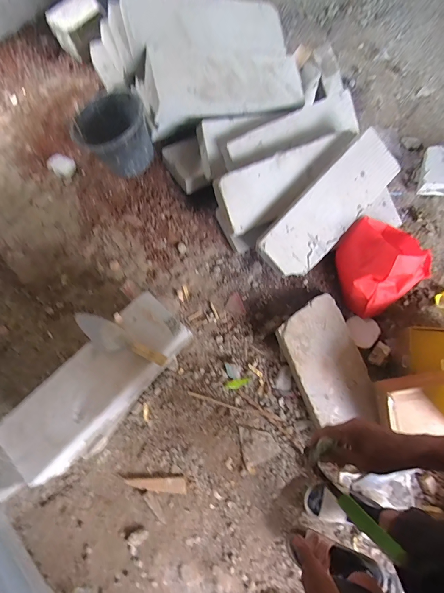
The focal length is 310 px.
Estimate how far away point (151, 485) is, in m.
1.022
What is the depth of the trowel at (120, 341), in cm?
94.8
